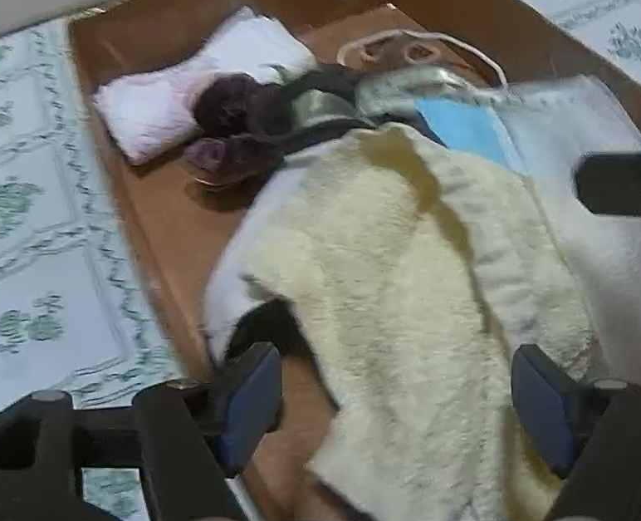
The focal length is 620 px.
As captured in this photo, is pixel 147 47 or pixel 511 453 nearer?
pixel 511 453

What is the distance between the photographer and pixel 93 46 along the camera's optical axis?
0.317 metres

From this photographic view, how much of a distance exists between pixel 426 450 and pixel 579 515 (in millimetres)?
115

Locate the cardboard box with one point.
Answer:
[115,144]

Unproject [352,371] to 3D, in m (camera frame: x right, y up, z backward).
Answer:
(0.010, -0.036, -0.200)

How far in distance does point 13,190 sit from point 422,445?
261 mm

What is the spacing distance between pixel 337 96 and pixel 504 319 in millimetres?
135

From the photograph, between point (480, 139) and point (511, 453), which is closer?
point (511, 453)

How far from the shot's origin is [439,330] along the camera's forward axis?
18.9cm

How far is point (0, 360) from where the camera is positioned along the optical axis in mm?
251

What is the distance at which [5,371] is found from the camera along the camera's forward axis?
0.811 feet

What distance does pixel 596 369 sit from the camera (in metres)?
0.191

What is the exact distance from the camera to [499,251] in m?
0.194

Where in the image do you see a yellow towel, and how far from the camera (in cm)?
(414, 277), 20.0 cm

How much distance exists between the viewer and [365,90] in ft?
0.873

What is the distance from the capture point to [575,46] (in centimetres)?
25.9

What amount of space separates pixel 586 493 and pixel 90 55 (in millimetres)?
332

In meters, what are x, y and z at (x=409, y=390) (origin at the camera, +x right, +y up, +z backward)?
(0.026, -0.039, -0.182)

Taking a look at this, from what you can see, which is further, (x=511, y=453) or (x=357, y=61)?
(x=357, y=61)
